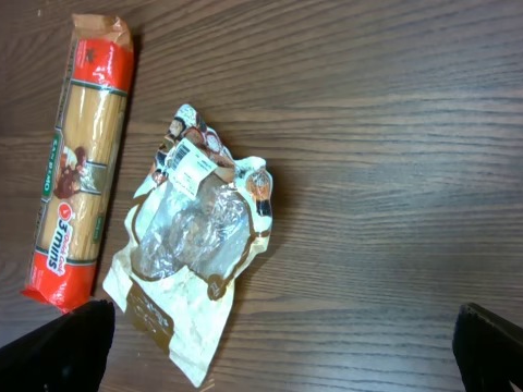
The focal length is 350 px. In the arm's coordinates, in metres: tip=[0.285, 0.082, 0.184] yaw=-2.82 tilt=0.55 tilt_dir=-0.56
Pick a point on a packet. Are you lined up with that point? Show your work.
Packet: at (198, 221)
Spot straight below the gripper: (373, 237)
Gap right in the image ≈ -0.141 m
Gap up in the image ≈ 0.009 m
Image right, in the arm's axes = (cos(yaw), sin(yaw)) = (cos(-2.82), sin(-2.82)) = (-0.949, -0.316)
Image up, in the arm's axes = (-sin(yaw), cos(yaw)) = (0.316, -0.949)
Move = gap right × image right + gap up × image up = -0.141 × (-0.949, -0.316) + 0.009 × (0.316, -0.949) = (0.137, 0.036) m
New position = tip + move = (0.285, 0.082) + (0.137, 0.036) = (0.422, 0.118) m
Distance to move = √(0.137² + 0.036²) = 0.142 m
Lined up (within 0.02 m)? 0.142 ≥ 0.02, so no
